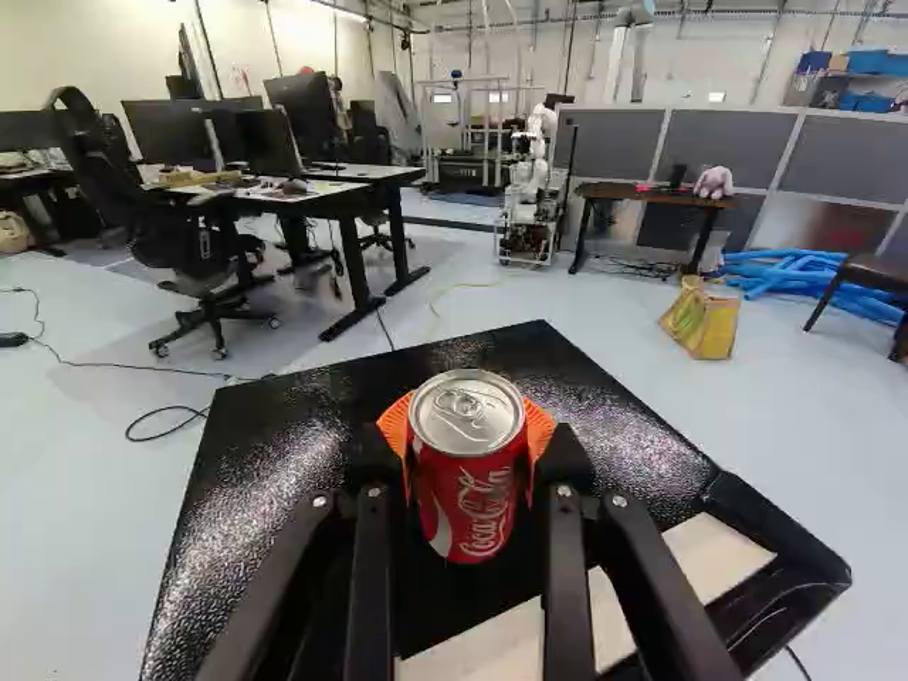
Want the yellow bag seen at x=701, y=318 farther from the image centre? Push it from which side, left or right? left
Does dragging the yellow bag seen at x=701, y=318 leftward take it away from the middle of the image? no
